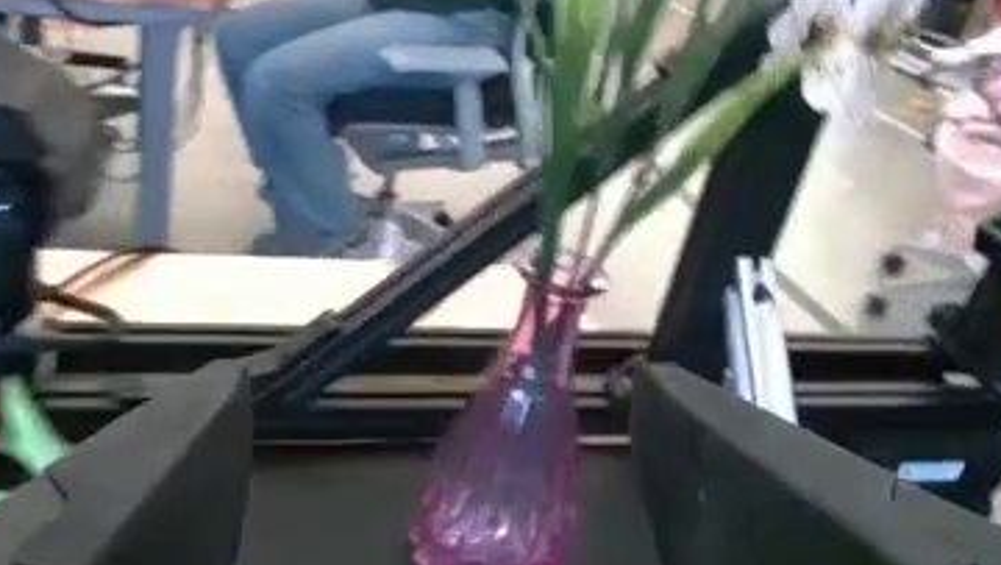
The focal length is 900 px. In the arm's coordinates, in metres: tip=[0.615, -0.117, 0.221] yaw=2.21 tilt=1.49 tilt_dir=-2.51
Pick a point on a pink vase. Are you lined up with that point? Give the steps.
Pink vase: at (501, 474)
Where the gripper would land if lowered straight down: below the picture
Gap right in the picture ≈ 0.061 m
Gap up in the picture ≈ 0.195 m
Picture right, in the arm's axes = (cos(yaw), sin(yaw)) = (cos(2.21), sin(2.21)) = (-0.597, 0.803)
Picture up, in the arm's axes = (-sin(yaw), cos(yaw)) = (-0.803, -0.597)
Move = gap right * picture right + gap up * picture up = 0.061 * (-0.597, 0.803) + 0.195 * (-0.803, -0.597) = (-0.193, -0.067) m
Target = tip + move = (0.615, -0.117) + (-0.193, -0.067) = (0.422, -0.184) m
Length of the move = sqrt((-0.193)^2 + (-0.067)^2) = 0.204 m
Lined up (within 0.02 m)? 0.204 >= 0.02, so no
